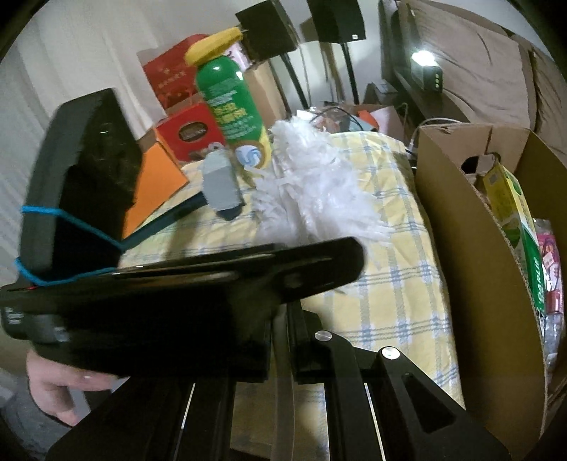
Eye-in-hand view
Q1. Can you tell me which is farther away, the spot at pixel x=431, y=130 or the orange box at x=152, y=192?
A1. The orange box at x=152, y=192, I'd say.

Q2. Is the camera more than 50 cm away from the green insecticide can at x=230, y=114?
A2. No.

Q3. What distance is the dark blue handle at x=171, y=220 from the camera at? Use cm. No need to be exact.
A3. Its depth is about 31 cm.

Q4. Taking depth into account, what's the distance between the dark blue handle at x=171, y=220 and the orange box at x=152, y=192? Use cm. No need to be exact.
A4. Roughly 7 cm.

